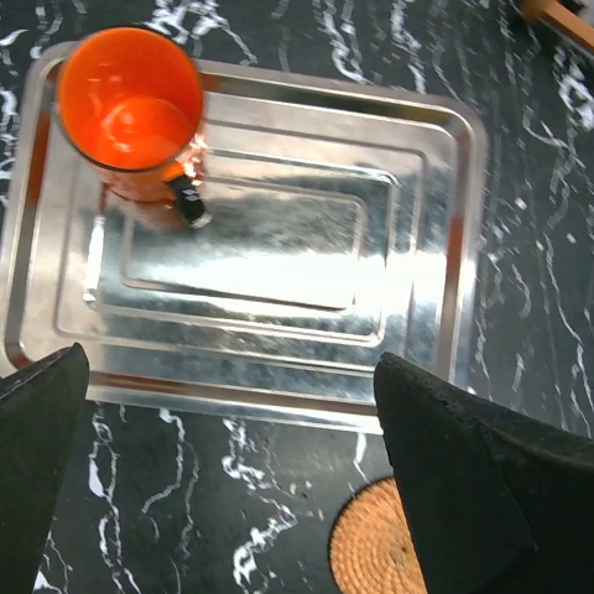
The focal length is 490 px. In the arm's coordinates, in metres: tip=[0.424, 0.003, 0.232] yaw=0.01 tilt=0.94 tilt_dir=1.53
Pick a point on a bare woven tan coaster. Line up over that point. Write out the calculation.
Bare woven tan coaster: pixel (373, 545)
Going straight down, the gripper lands at: (212, 345)
Error right in the picture ≈ 0.119 m
Error up in the picture ≈ -0.146 m
Picture right, in the arm's axes = (cos(yaw), sin(yaw)) = (cos(0.01), sin(0.01)) = (1.000, 0.010)
Picture up, in the arm's axes = (-sin(yaw), cos(yaw)) = (-0.010, 1.000)
Move = error right × picture right + error up × picture up = 0.119 × (1.000, 0.010) + (-0.146) × (-0.010, 1.000) = (0.120, -0.145) m
Target = tip + move = (0.424, 0.003) + (0.120, -0.145) = (0.544, -0.142) m
Distance to move = √(0.120² + (-0.145)²) = 0.188 m
Lined up before the move (within 0.02 m)? 0.188 ≥ 0.02, so no
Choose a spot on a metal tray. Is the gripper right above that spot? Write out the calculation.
Metal tray: pixel (416, 248)
Going straight down, the gripper lands at: (212, 345)
Error right in the picture ≈ 0.155 m
Error up in the picture ≈ 0.074 m
Picture right, in the arm's axes = (cos(yaw), sin(yaw)) = (cos(0.01), sin(0.01)) = (1.000, 0.010)
Picture up, in the arm's axes = (-sin(yaw), cos(yaw)) = (-0.010, 1.000)
Move = error right × picture right + error up × picture up = 0.155 × (1.000, 0.010) + 0.074 × (-0.010, 1.000) = (0.154, 0.076) m
Target = tip + move = (0.424, 0.003) + (0.154, 0.076) = (0.578, 0.079) m
Distance to move = √(0.154² + 0.076²) = 0.172 m
Lined up (within 0.02 m)? 0.172 ≥ 0.02, so no
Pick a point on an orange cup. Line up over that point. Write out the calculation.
Orange cup: pixel (129, 105)
Going straight down, the gripper lands at: (212, 345)
Error right in the picture ≈ -0.062 m
Error up in the picture ≈ 0.175 m
Picture right, in the arm's axes = (cos(yaw), sin(yaw)) = (cos(0.01), sin(0.01)) = (1.000, 0.010)
Picture up, in the arm's axes = (-sin(yaw), cos(yaw)) = (-0.010, 1.000)
Move = error right × picture right + error up × picture up = -0.062 × (1.000, 0.010) + 0.175 × (-0.010, 1.000) = (-0.064, 0.174) m
Target = tip + move = (0.424, 0.003) + (-0.064, 0.174) = (0.360, 0.177) m
Distance to move = √((-0.064)² + 0.174²) = 0.185 m
Lined up before the move (within 0.02 m)? 0.185 ≥ 0.02, so no
